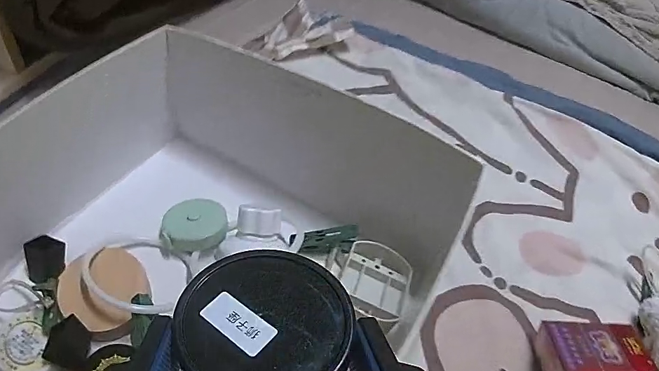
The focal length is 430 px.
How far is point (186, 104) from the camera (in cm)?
36.0
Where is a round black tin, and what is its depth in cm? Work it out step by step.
Pixel: (263, 339)
Edges: (173, 338), (351, 338)
Size in the image = 351 - 173 = 178 px
Physical size ≈ 4.6 cm
Distance = focal length · physical size / size in the image = 430 · 4.6 / 178 = 11.1 cm
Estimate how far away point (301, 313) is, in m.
0.111
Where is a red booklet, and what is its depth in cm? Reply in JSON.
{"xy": [596, 356], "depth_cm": 20.7}
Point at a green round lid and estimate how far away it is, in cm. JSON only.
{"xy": [194, 223], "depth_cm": 31.3}
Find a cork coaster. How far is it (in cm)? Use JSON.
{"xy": [110, 285], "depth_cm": 27.6}
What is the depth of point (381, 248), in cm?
29.8
